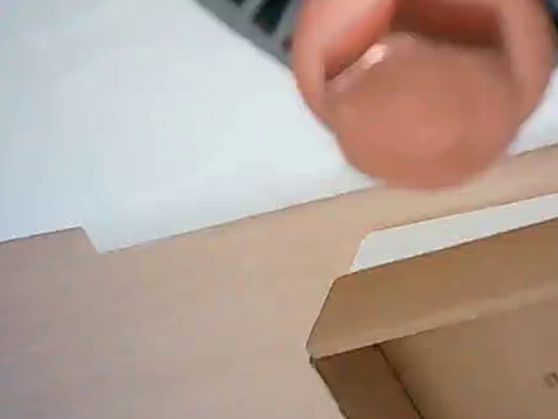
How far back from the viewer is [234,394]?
32.2 centimetres

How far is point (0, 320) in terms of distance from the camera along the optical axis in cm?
32.5

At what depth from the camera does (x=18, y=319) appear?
325 mm

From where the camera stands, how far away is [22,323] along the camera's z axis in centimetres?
32.4

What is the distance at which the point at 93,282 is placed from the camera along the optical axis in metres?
0.320

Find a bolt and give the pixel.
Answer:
[423, 61]

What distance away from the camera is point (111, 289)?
12.57 inches
